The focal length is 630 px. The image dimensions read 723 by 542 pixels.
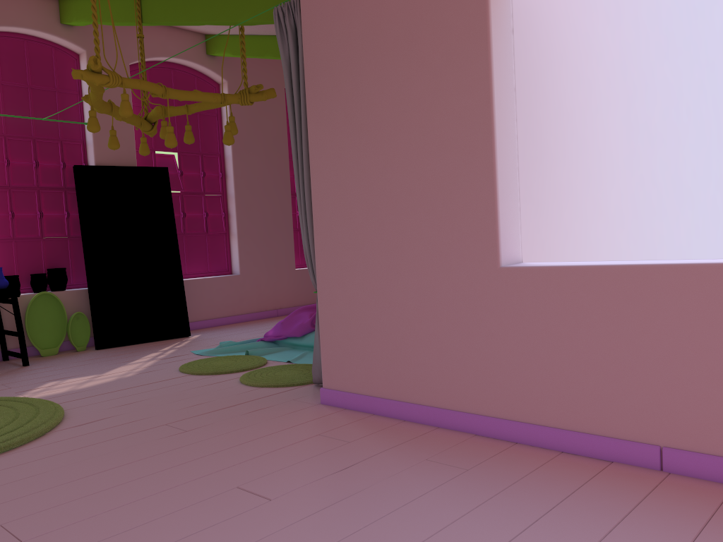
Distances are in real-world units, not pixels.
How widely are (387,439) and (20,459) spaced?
2033 millimetres

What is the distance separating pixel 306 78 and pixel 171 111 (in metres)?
2.28

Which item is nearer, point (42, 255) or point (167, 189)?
point (42, 255)

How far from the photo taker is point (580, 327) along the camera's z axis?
3.02 meters

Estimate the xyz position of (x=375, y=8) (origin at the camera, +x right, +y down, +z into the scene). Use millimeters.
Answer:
(82, -1603, 3715)

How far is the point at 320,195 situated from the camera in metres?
4.16

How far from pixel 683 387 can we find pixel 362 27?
8.73 ft

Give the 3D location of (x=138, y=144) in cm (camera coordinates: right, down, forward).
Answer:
(-297, -178, 832)

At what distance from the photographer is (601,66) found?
4.45 m

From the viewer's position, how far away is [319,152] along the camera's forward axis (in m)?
4.13

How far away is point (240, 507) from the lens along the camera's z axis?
2.66 meters

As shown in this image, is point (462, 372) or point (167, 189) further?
point (167, 189)

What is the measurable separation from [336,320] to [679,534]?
2.41 meters

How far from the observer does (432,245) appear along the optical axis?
357cm

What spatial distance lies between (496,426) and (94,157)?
631 cm

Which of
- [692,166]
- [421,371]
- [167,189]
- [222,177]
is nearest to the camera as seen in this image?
[421,371]

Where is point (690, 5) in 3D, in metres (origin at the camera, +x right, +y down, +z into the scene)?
(3.17, -2.63, 6.03)

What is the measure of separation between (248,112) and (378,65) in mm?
6040

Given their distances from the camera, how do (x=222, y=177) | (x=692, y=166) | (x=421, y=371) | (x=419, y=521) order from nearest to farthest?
(x=419, y=521), (x=421, y=371), (x=692, y=166), (x=222, y=177)

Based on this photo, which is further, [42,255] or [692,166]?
[42,255]

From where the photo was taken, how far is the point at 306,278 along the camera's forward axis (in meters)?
10.2

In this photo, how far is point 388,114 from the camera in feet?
12.2

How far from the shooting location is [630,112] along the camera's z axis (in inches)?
192
